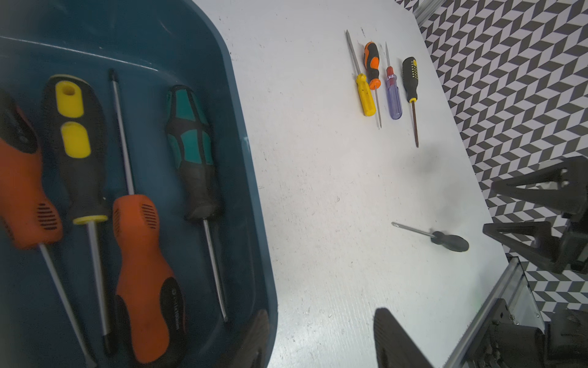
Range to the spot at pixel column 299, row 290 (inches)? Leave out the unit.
7.9

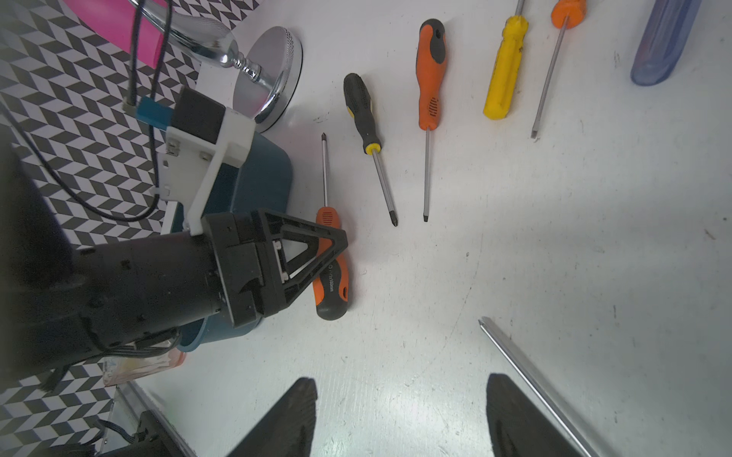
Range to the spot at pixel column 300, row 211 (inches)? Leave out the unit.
11.6

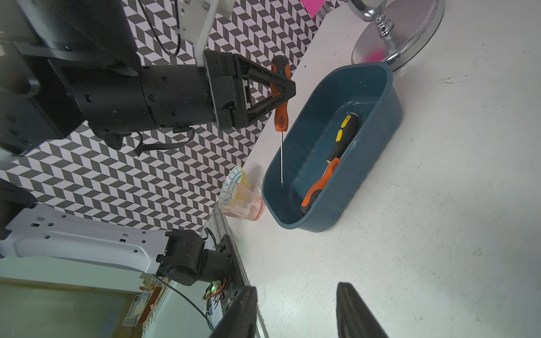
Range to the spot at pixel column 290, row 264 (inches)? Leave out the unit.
11.9

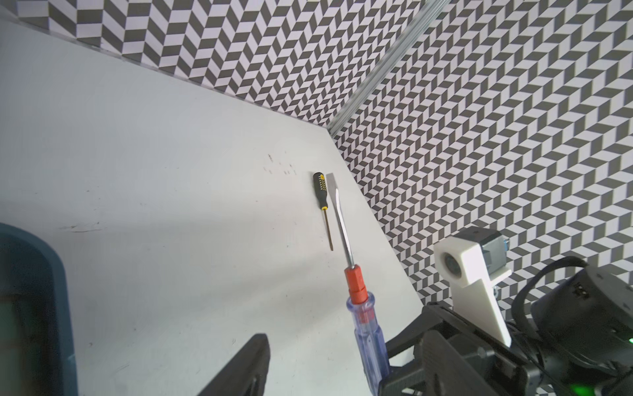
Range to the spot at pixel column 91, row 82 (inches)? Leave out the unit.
12.5

